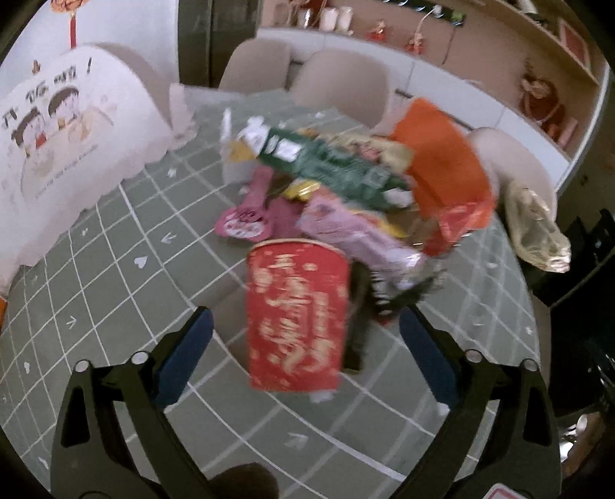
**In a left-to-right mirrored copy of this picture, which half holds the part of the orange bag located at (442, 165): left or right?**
left

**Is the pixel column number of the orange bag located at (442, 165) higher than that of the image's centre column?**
yes

